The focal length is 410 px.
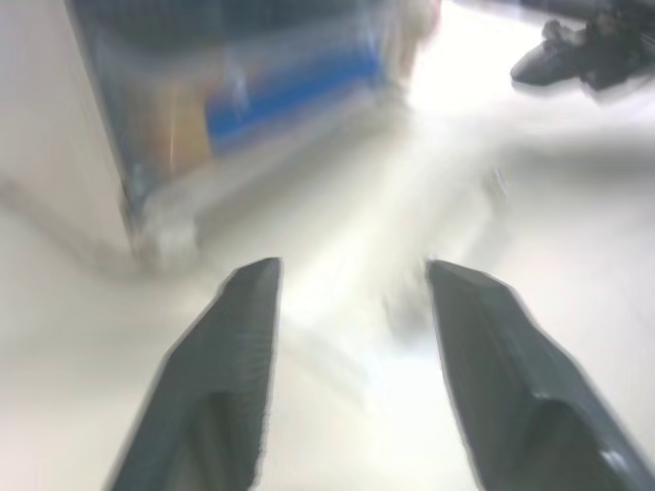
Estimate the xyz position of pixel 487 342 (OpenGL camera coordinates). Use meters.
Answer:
(0.027, -0.016, -0.067)

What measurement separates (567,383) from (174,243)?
187 mm

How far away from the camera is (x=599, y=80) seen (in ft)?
0.944

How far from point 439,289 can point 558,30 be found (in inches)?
11.94

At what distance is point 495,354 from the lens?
65 mm

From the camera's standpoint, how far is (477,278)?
0.081 metres

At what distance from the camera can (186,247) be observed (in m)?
0.210

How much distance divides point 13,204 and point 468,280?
0.259 meters

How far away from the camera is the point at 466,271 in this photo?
8.7 cm

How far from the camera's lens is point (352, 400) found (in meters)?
0.158

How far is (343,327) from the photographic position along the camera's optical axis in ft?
0.620

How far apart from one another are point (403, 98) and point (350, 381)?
0.975ft

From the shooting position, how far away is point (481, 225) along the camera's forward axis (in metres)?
0.252

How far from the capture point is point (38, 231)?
0.707 feet

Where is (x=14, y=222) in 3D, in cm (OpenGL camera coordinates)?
(-17.2, 1.4, -22.0)

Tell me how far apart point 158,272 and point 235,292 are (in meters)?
0.138

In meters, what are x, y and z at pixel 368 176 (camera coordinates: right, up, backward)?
(0.029, 0.050, -0.283)
